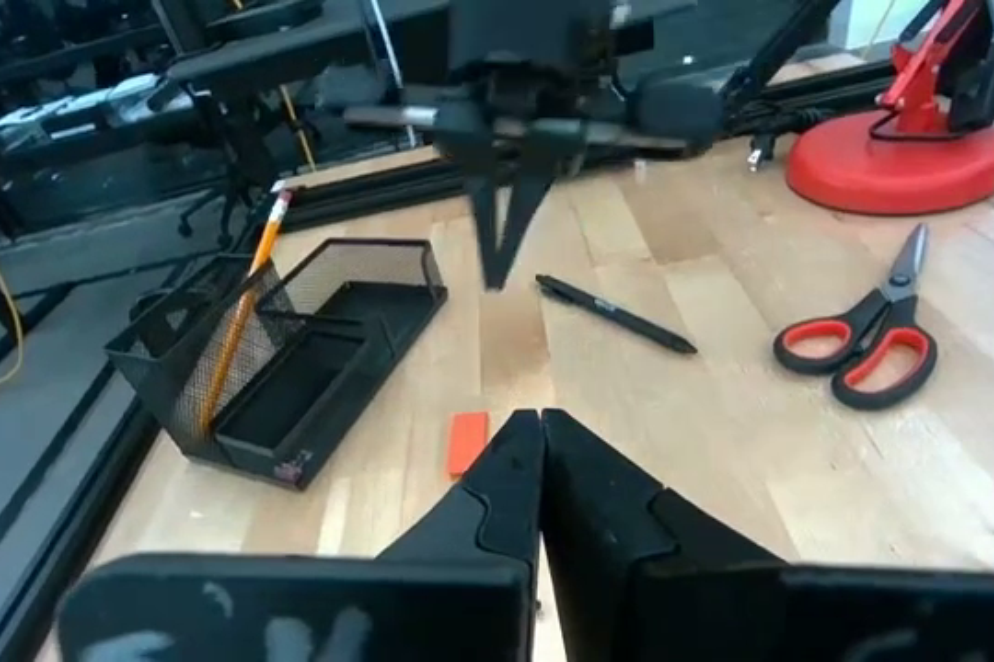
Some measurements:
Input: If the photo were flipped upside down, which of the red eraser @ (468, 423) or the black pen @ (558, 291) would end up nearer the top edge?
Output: The red eraser
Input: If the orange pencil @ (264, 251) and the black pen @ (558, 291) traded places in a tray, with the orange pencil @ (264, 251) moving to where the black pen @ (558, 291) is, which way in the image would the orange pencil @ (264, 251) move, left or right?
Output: Right
